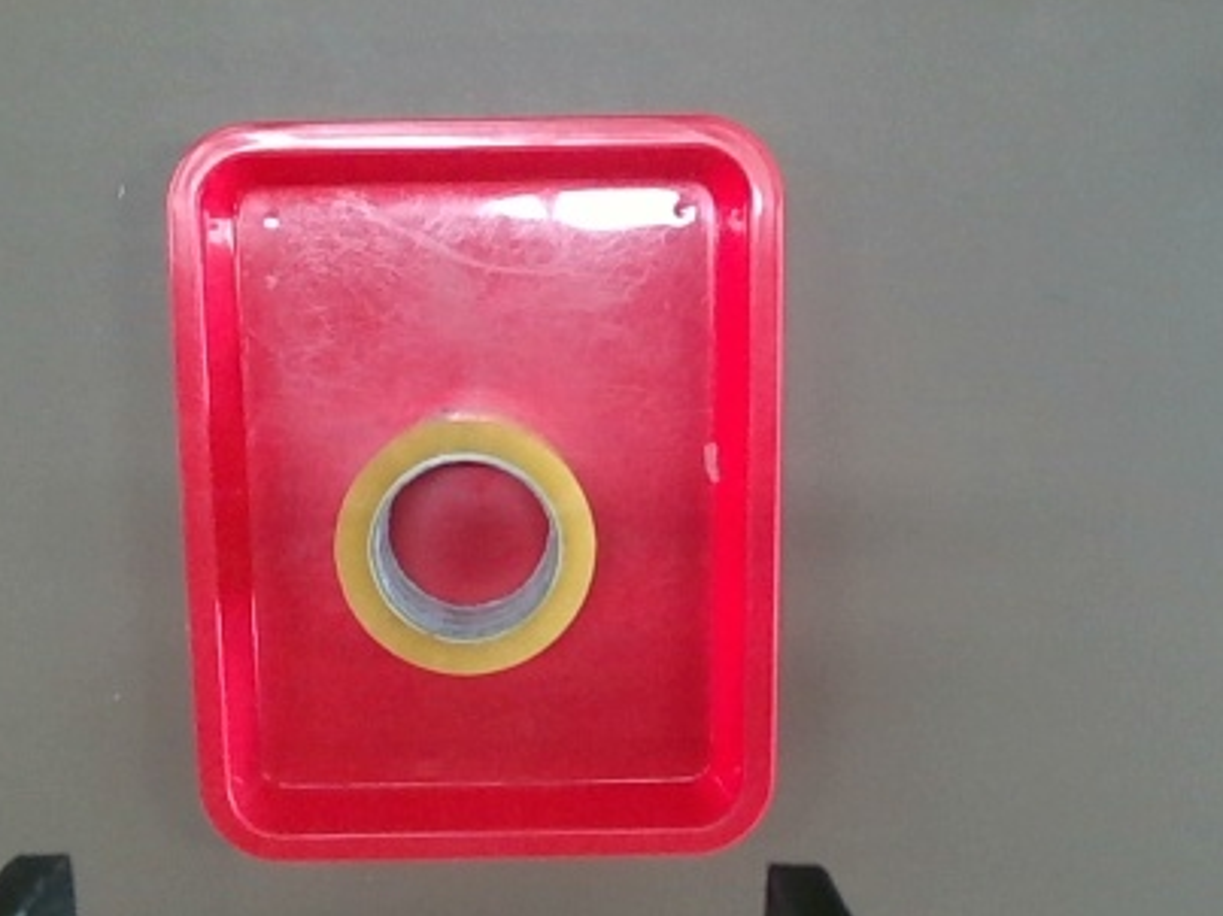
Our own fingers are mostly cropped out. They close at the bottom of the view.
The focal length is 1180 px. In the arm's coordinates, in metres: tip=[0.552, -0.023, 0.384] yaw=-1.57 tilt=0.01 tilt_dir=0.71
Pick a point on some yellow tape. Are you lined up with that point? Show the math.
Yellow tape: at (465, 544)
Going straight down, the gripper lands at: (484, 505)
Offset right in the image: about -0.009 m
Offset up in the image: about -0.018 m
Image right, in the arm's axes = (cos(yaw), sin(yaw)) = (cos(-1.57), sin(-1.57)) = (0.001, -1.000)
Image up, in the arm's axes = (-sin(yaw), cos(yaw)) = (1.000, 0.001)
Move = offset right * image right + offset up * image up = -0.009 * (0.001, -1.000) + (-0.018) * (1.000, 0.001) = (-0.018, 0.009) m
Target = tip + move = (0.552, -0.023) + (-0.018, 0.009) = (0.534, -0.014) m
Distance to move = sqrt((-0.018)^2 + 0.009^2) = 0.02012 m
Lined up (within 0.02 m)? 0.02012 >= 0.02, so no
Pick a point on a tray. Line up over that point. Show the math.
Tray: at (229, 495)
Going straight down, the gripper lands at: (484, 505)
Offset right in the image: about -0.115 m
Offset up in the image: about 0.008 m
Image right, in the arm's axes = (cos(yaw), sin(yaw)) = (cos(-1.57), sin(-1.57)) = (0.001, -1.000)
Image up, in the arm's axes = (-sin(yaw), cos(yaw)) = (1.000, 0.001)
Move = offset right * image right + offset up * image up = -0.115 * (0.001, -1.000) + 0.008 * (1.000, 0.001) = (0.008, 0.115) m
Target = tip + move = (0.552, -0.023) + (0.008, 0.115) = (0.560, 0.092) m
Distance to move = sqrt(0.008^2 + 0.115^2) = 0.115 m
Lined up to begin with (within 0.02 m)? 0.115 >= 0.02, so no
